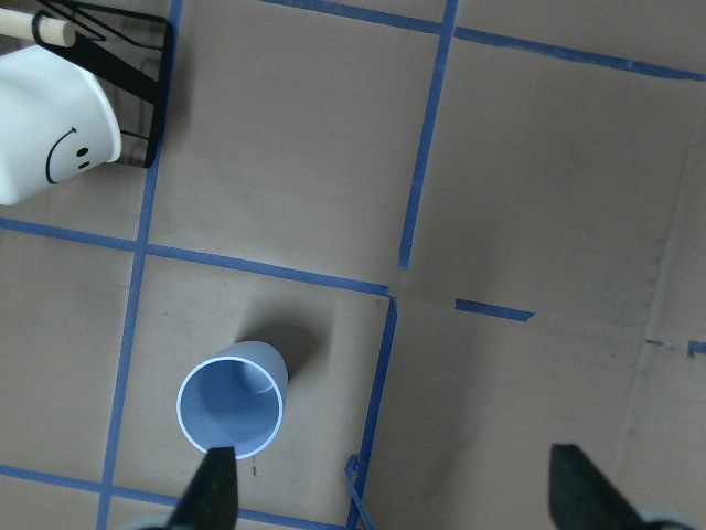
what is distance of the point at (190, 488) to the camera approximately 12.0 cm
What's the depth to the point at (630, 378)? approximately 47.8 cm
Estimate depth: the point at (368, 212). approximately 46.6 cm
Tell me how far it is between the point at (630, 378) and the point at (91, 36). approximately 58.1 cm
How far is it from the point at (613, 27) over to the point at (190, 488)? approximately 49.9 cm
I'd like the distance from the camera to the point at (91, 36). approximately 45.0 cm
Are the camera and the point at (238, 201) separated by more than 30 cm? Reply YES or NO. YES
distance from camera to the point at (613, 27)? approximately 45.0 cm
